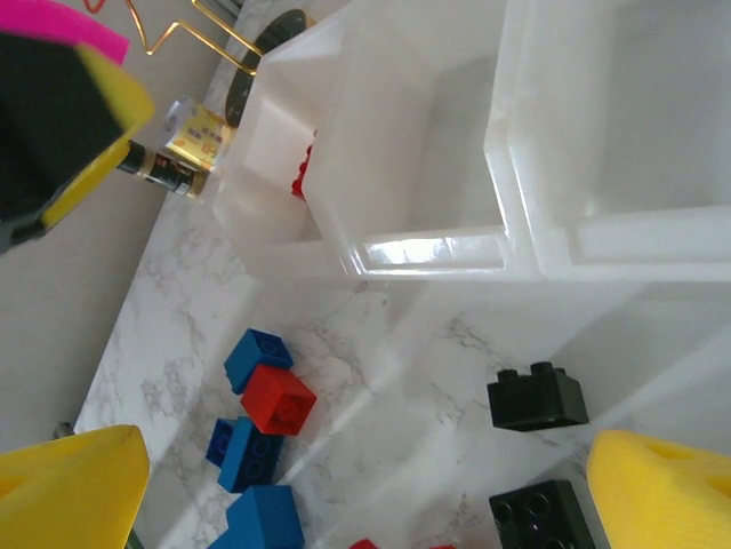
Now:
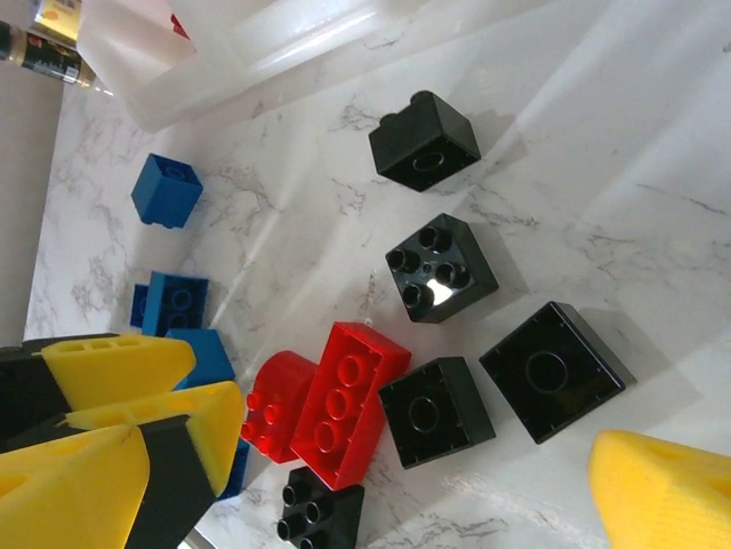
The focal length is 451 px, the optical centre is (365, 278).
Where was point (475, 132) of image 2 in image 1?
[584, 395]
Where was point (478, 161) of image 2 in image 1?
[584, 424]
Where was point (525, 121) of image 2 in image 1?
[638, 404]
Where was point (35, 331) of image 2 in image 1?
[95, 409]
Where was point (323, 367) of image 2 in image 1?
out of view
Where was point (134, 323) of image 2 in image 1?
[210, 457]
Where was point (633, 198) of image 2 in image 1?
out of view
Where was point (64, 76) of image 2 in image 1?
[177, 189]
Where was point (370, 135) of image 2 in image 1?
[488, 385]
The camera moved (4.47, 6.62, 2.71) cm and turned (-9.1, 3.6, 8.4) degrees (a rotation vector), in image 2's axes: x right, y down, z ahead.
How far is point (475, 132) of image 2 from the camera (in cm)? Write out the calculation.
In image 1: (584, 395)
Lens distortion: small
With the camera's turn undone = (584, 395) rotated by (9.1, -3.6, -8.4) degrees = (554, 290)
Shift in y = 290 - 132 = 158 px
Pixels from centre = 290 - 278 = 12 px
Depth = (focal length × move down - pixels from centre × move ahead) / shift = (451 × 6.62 - 12 × 2.71) / 158 = (2985.62 - 32.52) / 158 = 2953.1 / 158 = 18.7 cm
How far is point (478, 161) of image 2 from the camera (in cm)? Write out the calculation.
In image 1: (584, 424)
Lens distortion: small
With the camera's turn undone = (584, 424) rotated by (9.1, -3.6, -8.4) degrees = (556, 316)
Shift in y = 316 - 161 = 155 px
Pixels from centre = 316 - 278 = 38 px
Depth = (focal length × move down - pixels from centre × move ahead) / shift = (451 × 6.62 - 38 × 2.71) / 155 = (2985.62 - 102.98) / 155 = 2882.64 / 155 = 18.6 cm
